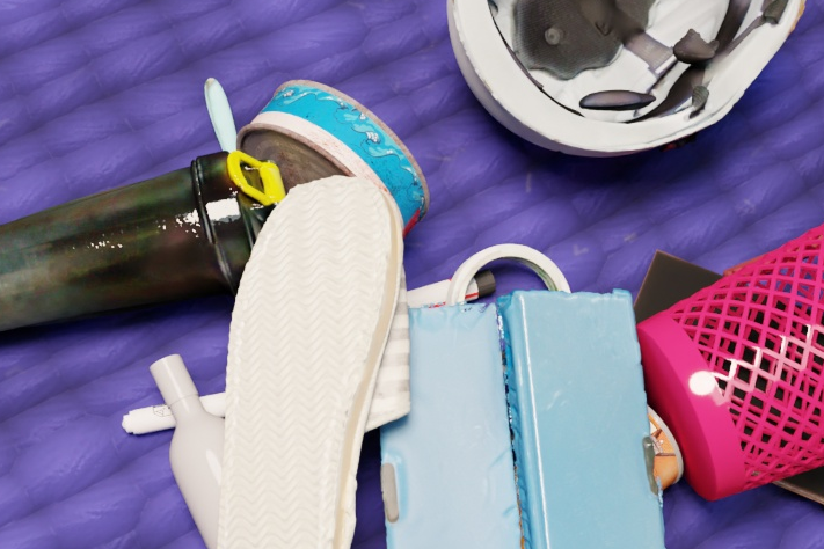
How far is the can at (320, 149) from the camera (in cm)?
72.2
